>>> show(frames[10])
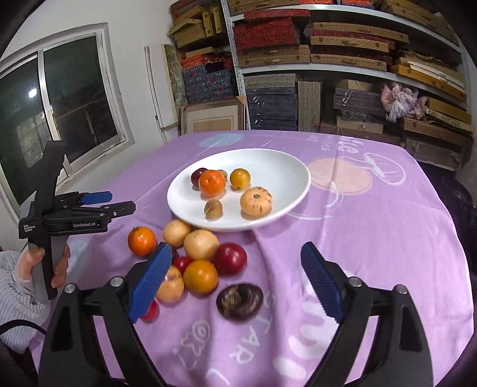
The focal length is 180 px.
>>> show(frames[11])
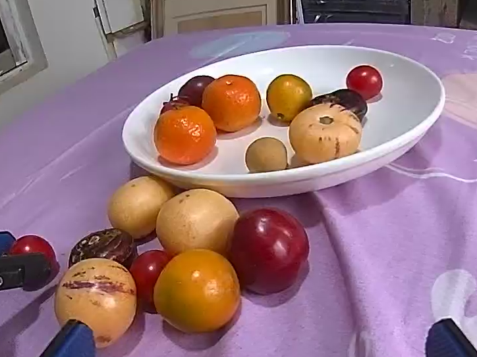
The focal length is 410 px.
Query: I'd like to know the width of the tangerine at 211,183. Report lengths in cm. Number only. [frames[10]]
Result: 4.8
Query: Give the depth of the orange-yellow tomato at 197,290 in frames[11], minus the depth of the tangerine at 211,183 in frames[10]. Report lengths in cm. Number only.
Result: -14.7
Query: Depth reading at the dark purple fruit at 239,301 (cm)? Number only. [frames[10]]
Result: 15.9
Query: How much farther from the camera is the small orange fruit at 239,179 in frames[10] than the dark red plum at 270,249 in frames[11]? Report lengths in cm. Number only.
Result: 14.1
